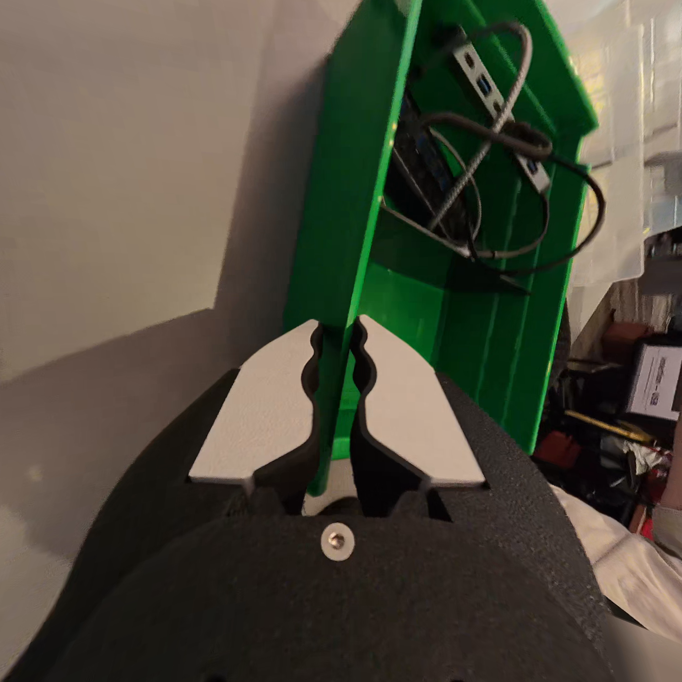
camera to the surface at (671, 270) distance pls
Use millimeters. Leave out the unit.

3181

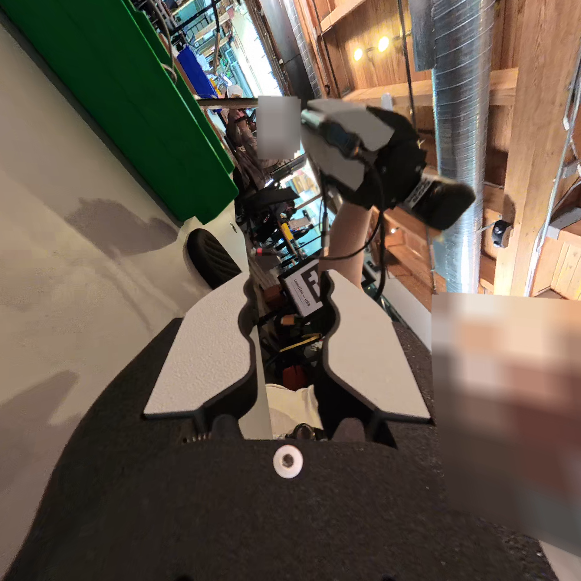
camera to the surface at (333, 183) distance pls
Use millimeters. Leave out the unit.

270

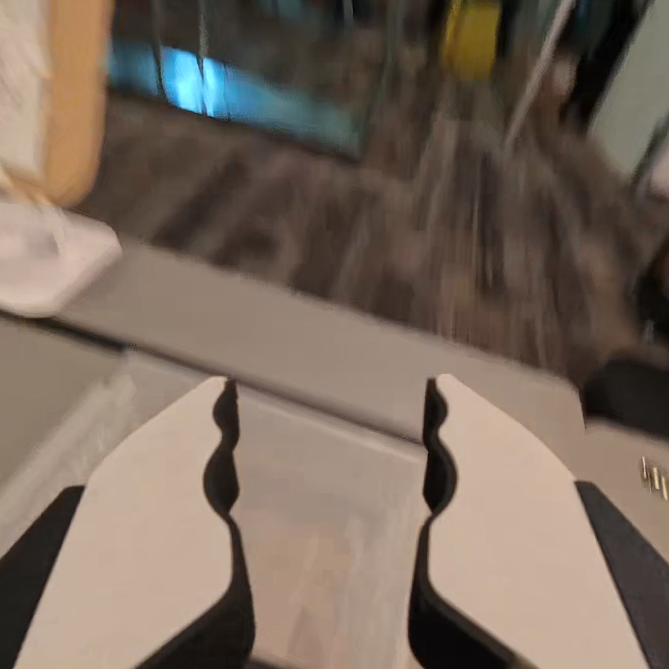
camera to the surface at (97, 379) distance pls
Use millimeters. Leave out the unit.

462

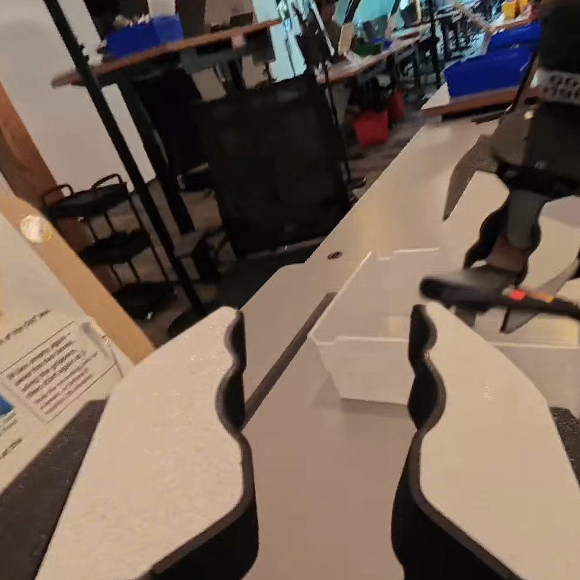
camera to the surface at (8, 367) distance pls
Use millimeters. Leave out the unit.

401

